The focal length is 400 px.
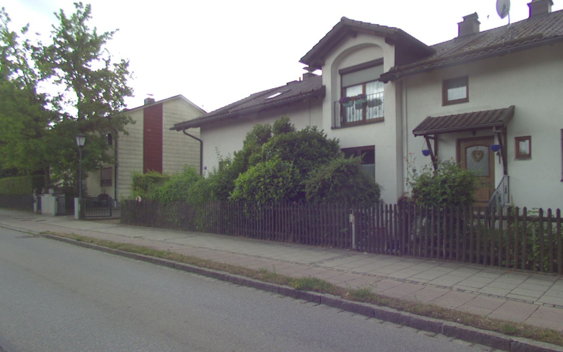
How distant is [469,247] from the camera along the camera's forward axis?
7013 millimetres

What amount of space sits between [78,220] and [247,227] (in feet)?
41.3

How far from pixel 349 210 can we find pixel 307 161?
337 centimetres

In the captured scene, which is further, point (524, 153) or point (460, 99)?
point (460, 99)

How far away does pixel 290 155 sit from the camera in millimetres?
11975

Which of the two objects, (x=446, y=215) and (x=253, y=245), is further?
(x=253, y=245)

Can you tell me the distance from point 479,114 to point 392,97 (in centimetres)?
278

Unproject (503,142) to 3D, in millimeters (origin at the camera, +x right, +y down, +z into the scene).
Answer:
(5911, -871, 10280)

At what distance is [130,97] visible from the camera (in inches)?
1088

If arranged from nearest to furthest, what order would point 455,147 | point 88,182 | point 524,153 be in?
point 524,153
point 455,147
point 88,182

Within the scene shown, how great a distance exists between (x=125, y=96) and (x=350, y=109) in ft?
62.8

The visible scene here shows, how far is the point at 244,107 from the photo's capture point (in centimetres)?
1874

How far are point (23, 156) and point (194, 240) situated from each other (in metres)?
16.9

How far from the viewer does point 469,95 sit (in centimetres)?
1114

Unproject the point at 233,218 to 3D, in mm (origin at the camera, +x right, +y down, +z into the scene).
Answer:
(-1378, 1191, 11598)

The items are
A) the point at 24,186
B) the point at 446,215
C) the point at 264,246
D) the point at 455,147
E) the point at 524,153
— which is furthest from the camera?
the point at 24,186

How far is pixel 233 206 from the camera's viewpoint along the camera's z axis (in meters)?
12.4

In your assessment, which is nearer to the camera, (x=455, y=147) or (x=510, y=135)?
(x=510, y=135)

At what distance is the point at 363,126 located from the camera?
1329 cm

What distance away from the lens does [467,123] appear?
10335 mm

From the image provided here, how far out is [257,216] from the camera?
11.1 m

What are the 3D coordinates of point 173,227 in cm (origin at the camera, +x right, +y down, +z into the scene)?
(-373, 176, 1397)

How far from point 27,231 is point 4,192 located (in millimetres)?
19384
